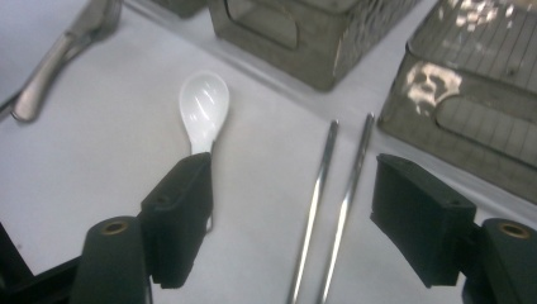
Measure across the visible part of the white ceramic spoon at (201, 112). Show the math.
Physical size ≈ 3.9 cm
Edges: (180, 112), (227, 112)
Size in the image = 227 - 180 = 47 px
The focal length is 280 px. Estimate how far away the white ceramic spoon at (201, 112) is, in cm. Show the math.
Depth = focal length · physical size / size in the image = 280 · 3.9 / 47 = 23.2 cm
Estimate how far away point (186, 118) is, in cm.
22.7
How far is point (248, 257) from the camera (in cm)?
17.7
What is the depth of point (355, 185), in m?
0.202
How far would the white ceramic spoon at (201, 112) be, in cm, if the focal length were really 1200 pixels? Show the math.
Depth = focal length · physical size / size in the image = 1200 · 3.9 / 47 = 99.6 cm
